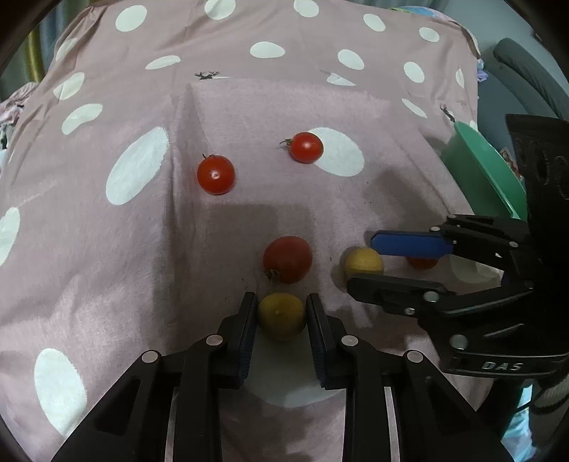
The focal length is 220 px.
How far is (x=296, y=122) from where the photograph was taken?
20.7 centimetres

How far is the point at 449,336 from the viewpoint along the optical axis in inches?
2.62

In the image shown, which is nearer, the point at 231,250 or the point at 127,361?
the point at 127,361

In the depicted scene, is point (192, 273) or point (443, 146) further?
point (443, 146)

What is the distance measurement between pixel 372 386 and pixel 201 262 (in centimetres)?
11.2

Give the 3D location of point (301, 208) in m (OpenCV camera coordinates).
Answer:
(0.014, -0.026, 0.164)

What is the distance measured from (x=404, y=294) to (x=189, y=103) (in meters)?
0.228

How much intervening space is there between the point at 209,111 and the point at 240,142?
2.05 inches

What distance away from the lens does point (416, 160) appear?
20.3 cm

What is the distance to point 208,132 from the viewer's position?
0.172 m

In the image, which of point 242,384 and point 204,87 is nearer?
point 242,384

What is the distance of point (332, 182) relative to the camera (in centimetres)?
18.3

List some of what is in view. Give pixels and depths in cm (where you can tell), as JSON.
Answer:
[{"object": "small yellow fruit", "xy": [281, 315], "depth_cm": 10.5}, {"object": "grey chair", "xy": [533, 78]}, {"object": "green bowl", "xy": [487, 171]}, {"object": "pink dotted cloth", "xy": [107, 249], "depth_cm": 10.6}]

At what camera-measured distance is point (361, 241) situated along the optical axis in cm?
16.1

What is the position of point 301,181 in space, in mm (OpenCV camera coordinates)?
(15, -50, 176)

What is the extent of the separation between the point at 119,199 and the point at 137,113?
0.429 ft

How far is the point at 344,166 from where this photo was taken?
0.196 metres

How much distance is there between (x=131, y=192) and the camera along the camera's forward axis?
12.2 cm
